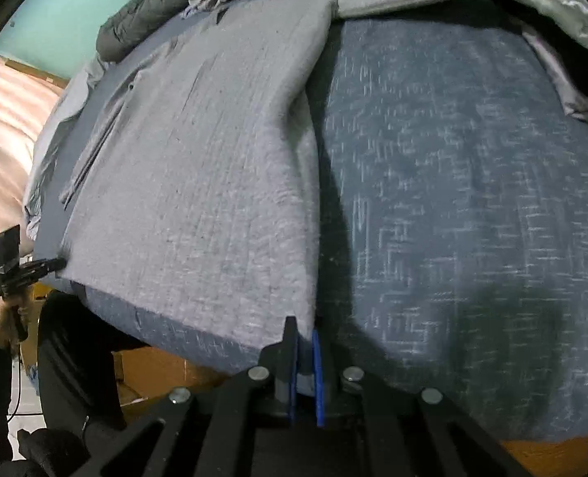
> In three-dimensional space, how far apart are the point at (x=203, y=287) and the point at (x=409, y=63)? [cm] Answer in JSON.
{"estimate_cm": 25.2}
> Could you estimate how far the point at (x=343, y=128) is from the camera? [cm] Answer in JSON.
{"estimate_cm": 17.6}
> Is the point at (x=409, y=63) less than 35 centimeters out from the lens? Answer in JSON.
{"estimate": true}
